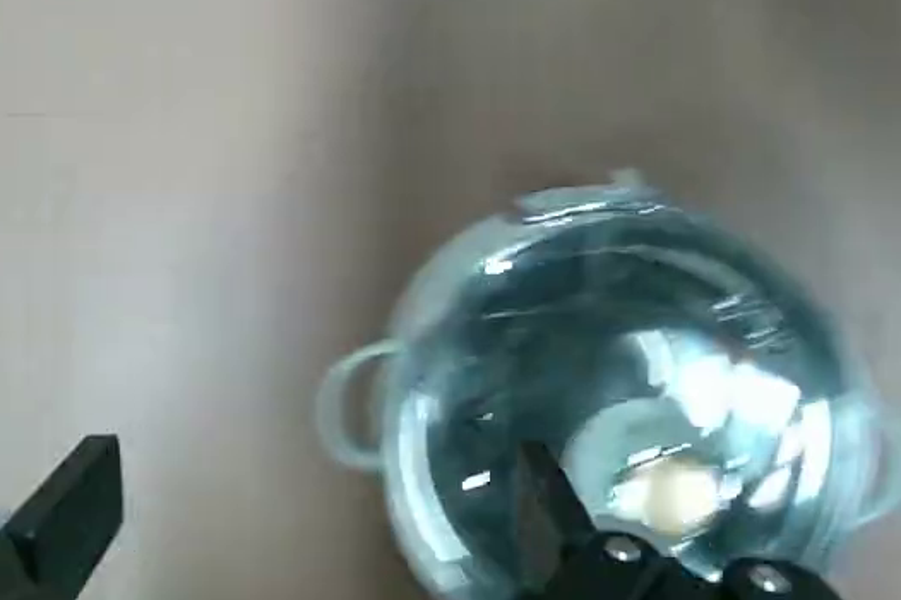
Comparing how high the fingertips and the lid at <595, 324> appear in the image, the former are lower.
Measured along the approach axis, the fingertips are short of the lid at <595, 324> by 20 centimeters.
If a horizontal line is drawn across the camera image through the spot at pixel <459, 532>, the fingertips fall above it.
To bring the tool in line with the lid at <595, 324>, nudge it right.
